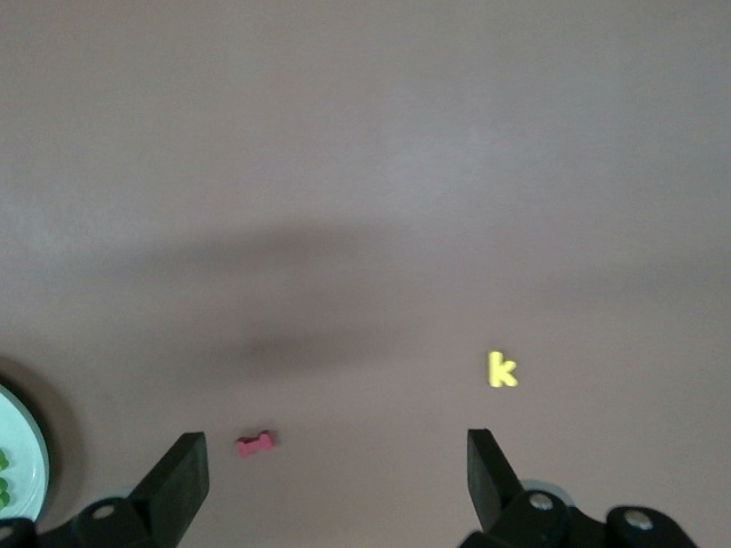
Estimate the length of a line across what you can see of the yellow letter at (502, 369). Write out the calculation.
Physical size ≈ 2.8 cm
Edges: (502, 354), (502, 385)
Size in the image = 385 − 354 = 31 px
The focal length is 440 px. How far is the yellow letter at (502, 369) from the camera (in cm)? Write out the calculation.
Depth = focal length × physical size / size in the image = 440 × 2.8 / 31 = 39.7 cm
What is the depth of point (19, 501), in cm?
40.4
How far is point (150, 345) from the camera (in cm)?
39.4
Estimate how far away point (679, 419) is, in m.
0.412
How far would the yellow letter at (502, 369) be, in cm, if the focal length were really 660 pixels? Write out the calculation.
Depth = focal length × physical size / size in the image = 660 × 2.8 / 31 = 59.6 cm
